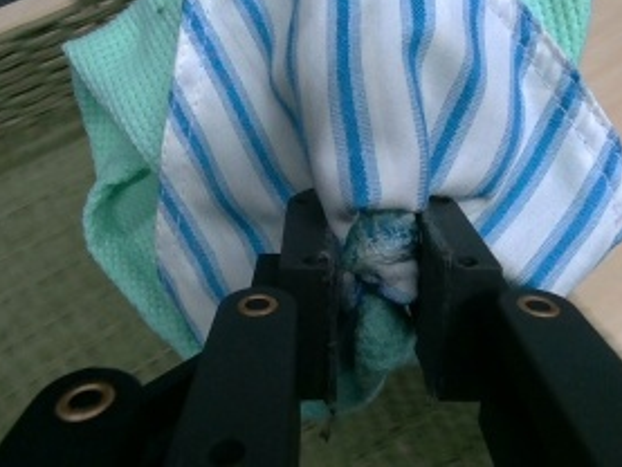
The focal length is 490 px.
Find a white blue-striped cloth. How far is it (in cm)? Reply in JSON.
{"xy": [380, 88], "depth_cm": 9.1}
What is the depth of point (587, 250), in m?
0.104
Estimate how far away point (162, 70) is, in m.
0.123
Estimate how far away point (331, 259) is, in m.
0.083
